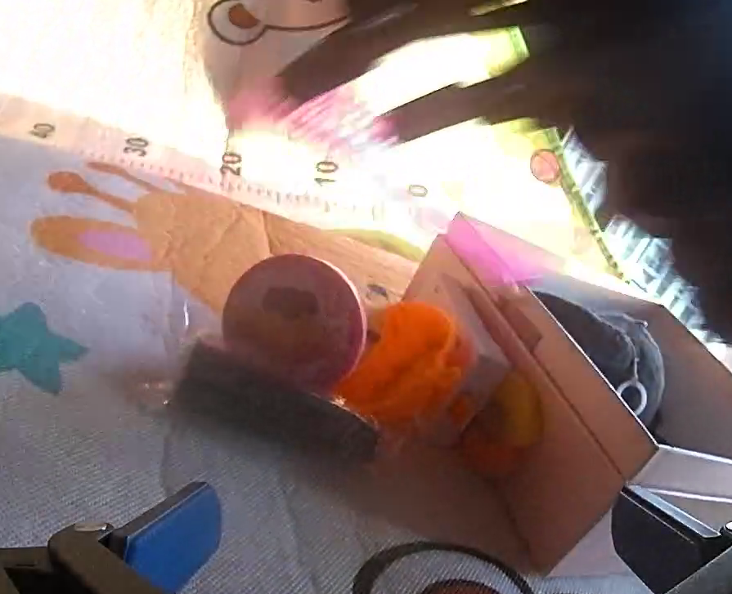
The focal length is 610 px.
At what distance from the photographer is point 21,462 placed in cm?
14.4

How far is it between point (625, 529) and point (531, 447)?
0.375 ft

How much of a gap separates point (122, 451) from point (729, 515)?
0.802ft

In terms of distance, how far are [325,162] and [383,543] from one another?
1.613 ft

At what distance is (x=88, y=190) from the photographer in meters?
0.30

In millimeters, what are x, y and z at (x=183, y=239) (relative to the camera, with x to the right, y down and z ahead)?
(-94, -30, 306)

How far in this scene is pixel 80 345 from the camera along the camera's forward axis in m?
0.20

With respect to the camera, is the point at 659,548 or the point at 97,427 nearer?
the point at 659,548

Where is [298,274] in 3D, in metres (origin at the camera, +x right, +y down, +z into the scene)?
(-0.025, -0.008, 0.225)

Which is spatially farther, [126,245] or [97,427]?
[126,245]

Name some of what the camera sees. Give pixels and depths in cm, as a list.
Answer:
- orange toy [412, 365]: 24.1 cm
- pink round toy [294, 316]: 22.5 cm
- cardboard box [576, 422]: 21.4 cm

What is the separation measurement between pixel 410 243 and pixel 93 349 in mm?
451

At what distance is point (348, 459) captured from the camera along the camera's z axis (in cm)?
22.0

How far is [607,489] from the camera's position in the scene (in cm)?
19.2

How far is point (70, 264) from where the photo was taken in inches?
9.24

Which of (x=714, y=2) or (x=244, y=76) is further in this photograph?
(x=244, y=76)

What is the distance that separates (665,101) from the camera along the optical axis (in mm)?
134

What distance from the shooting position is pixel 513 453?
9.23 inches
